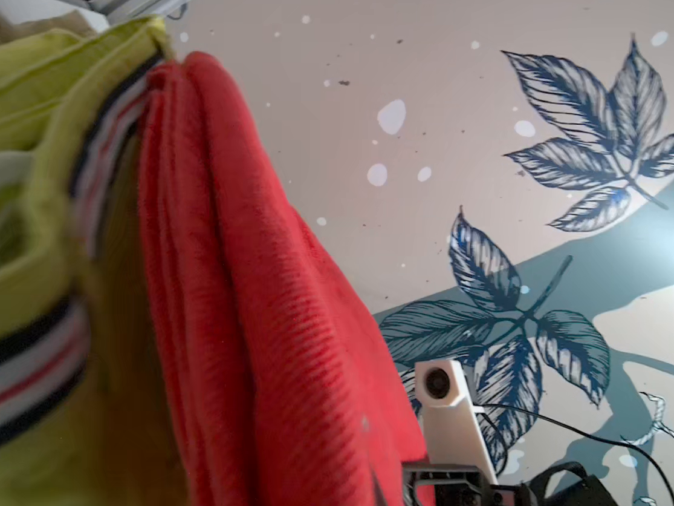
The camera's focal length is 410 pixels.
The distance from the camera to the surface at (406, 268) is 49.8 centimetres.
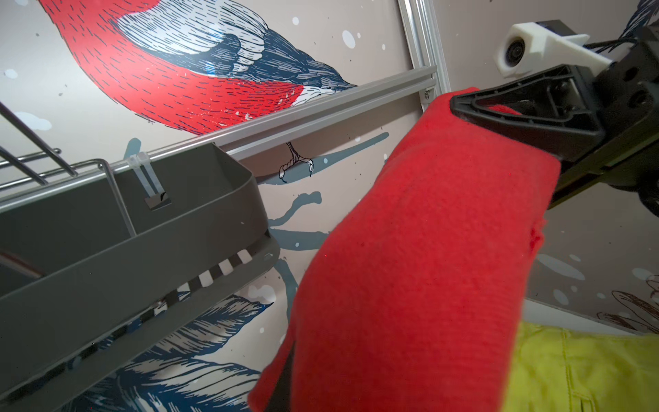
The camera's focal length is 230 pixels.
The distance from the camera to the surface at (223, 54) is 28.8 centimetres.
